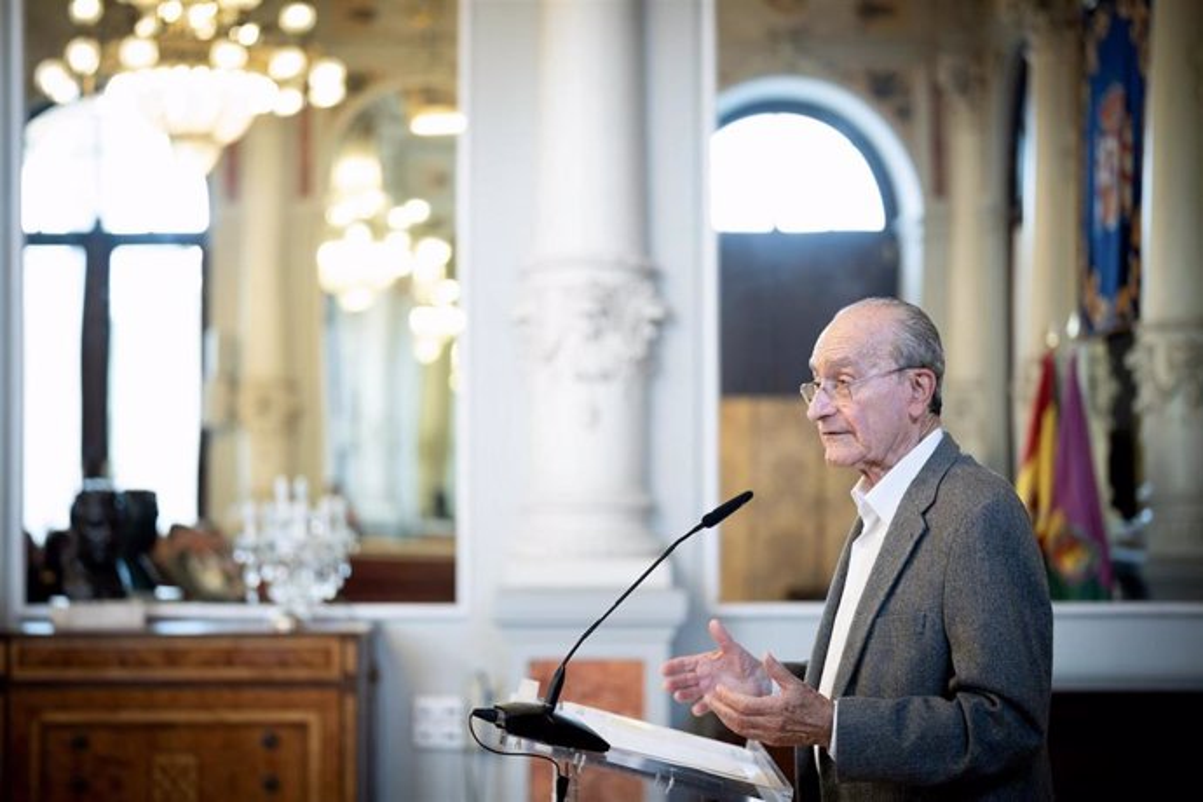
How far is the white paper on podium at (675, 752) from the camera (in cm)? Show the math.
Edge pixels: (563, 715), (778, 767)
Real span ≈ 31.0 cm
Apparent span = √((778 - 563)² + (767 - 715)²) = 221 px
Focal length ≈ 1720 px
Distance from the camera = focal length · real span / apparent span = 1720 · 31.0 / 221 = 241.3 cm
